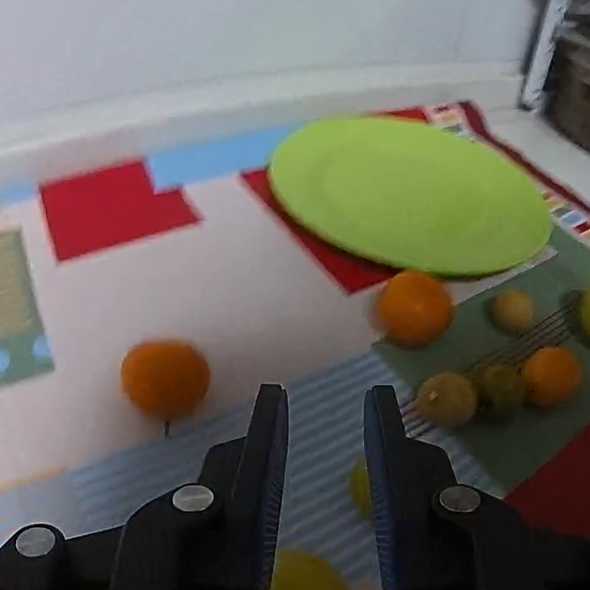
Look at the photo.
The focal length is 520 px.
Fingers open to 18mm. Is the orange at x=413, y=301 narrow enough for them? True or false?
false

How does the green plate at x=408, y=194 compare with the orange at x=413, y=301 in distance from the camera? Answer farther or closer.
farther

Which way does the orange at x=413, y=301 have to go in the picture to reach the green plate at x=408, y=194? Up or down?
up

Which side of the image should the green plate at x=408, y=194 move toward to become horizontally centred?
left

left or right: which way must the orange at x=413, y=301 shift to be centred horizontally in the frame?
left

